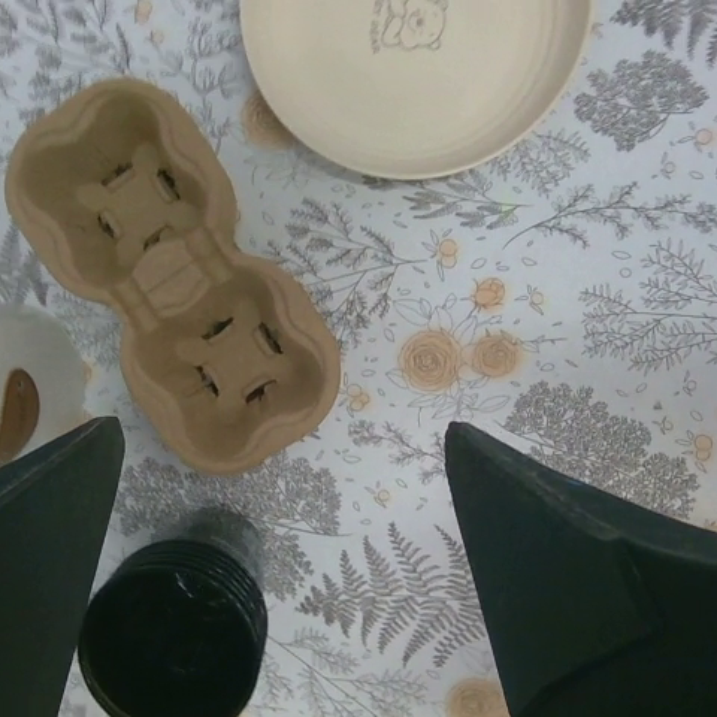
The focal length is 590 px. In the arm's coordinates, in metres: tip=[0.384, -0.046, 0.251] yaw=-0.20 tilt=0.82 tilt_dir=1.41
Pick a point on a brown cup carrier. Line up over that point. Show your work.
Brown cup carrier: at (121, 197)
Going straight down, the gripper lands at: (299, 379)
Gap right in the image: about -0.107 m
Gap up in the image: about 0.105 m
Image right, in the arm's axes = (cos(yaw), sin(yaw)) = (cos(-0.20), sin(-0.20)) = (0.980, -0.199)
Image up, in the arm's axes = (-sin(yaw), cos(yaw)) = (0.199, 0.980)
Move = gap right * image right + gap up * image up = -0.107 * (0.980, -0.199) + 0.105 * (0.199, 0.980) = (-0.084, 0.124) m
Goal = tip + move = (0.384, -0.046) + (-0.084, 0.124) = (0.300, 0.078) m
Length of the move = sqrt((-0.084)^2 + 0.124^2) = 0.150 m
Lined up already (within 0.02 m)? 0.150 >= 0.02, so no
